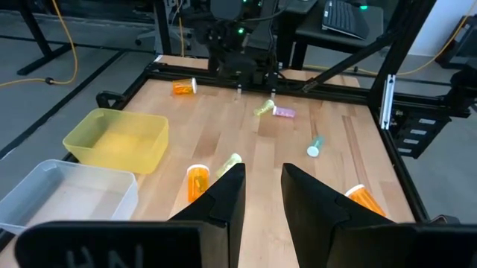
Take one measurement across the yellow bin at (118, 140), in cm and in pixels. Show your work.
Actual span ≈ 19.6 cm
Edge pixels: (71, 131), (165, 147)
Span in the image = √((165 − 71)² + (147 − 131)²) = 95 px
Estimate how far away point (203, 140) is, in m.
0.603
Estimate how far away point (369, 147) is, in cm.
61.8
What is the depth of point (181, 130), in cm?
62.7
